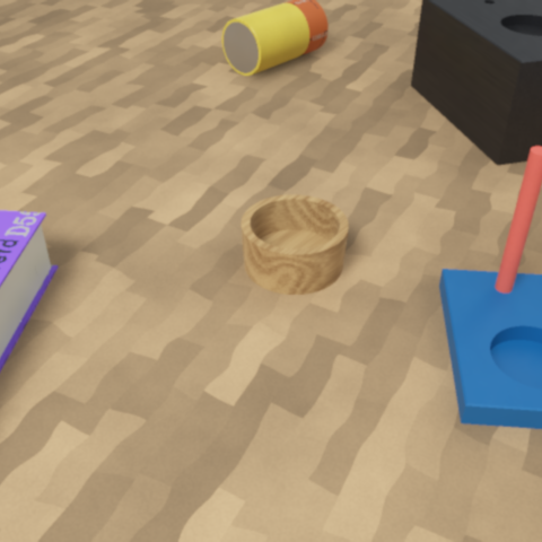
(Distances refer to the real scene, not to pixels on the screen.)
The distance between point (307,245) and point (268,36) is 7in.
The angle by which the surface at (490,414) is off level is 90 deg.
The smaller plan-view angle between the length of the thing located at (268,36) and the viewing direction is 44 deg.
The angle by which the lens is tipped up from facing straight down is 52 deg.
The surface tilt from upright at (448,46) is 0 deg.
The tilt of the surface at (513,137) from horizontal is 90 deg.
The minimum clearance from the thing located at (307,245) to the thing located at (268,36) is 6in.
